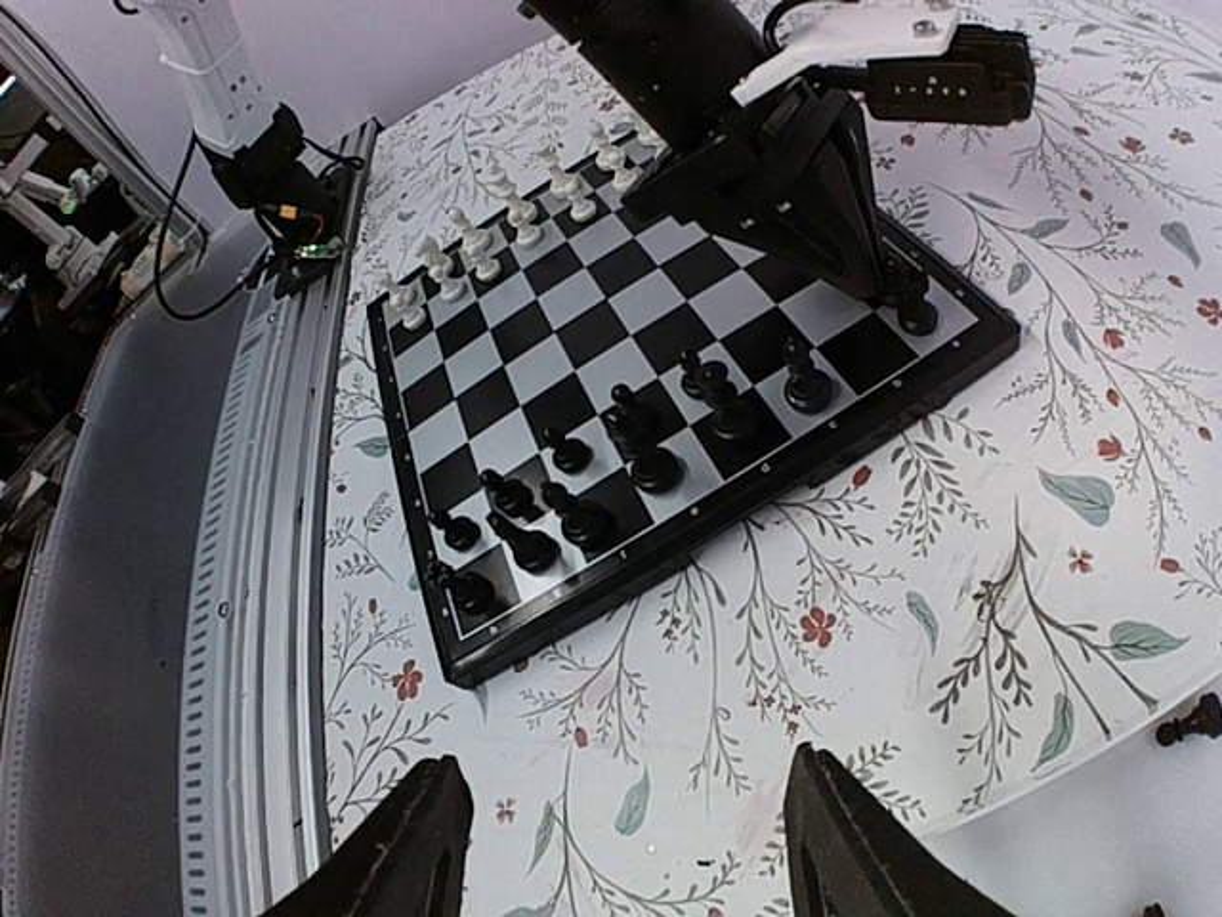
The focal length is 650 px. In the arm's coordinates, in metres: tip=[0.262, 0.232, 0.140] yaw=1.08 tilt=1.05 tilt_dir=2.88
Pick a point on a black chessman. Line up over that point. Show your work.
Black chessman: at (587, 524)
Going straight down, the gripper lands at: (767, 797)
Error right in the image ~ -0.056 m
Error up in the image ~ 0.107 m
Image right, in the arm's axes = (cos(yaw), sin(yaw)) = (cos(1.08), sin(1.08)) = (0.471, 0.882)
Image up, in the arm's axes = (-sin(yaw), cos(yaw)) = (-0.882, 0.471)
Move = error right * image right + error up * image up = -0.056 * (0.471, 0.882) + 0.107 * (-0.882, 0.471) = (-0.121, 0.001) m
Target = tip + move = (0.262, 0.232) + (-0.121, 0.001) = (0.141, 0.233) m
Distance to move = sqrt((-0.121)**2 + 0.001**2) = 0.121 m
Lined up to begin with (within 0.02 m)? 0.121 >= 0.02, so no
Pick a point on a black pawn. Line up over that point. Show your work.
Black pawn: at (569, 453)
Going straight down, the gripper lands at: (767, 797)
Error right in the image ~ -0.065 m
Error up in the image ~ 0.142 m
Image right, in the arm's axes = (cos(yaw), sin(yaw)) = (cos(1.08), sin(1.08)) = (0.471, 0.882)
Image up, in the arm's axes = (-sin(yaw), cos(yaw)) = (-0.882, 0.471)
Move = error right * image right + error up * image up = -0.065 * (0.471, 0.882) + 0.142 * (-0.882, 0.471) = (-0.156, 0.010) m
Target = tip + move = (0.262, 0.232) + (-0.156, 0.010) = (0.106, 0.242) m
Distance to move = sqrt((-0.156)**2 + 0.010**2) = 0.156 m
Lined up to begin with (within 0.02 m)? 0.156 >= 0.02, so no
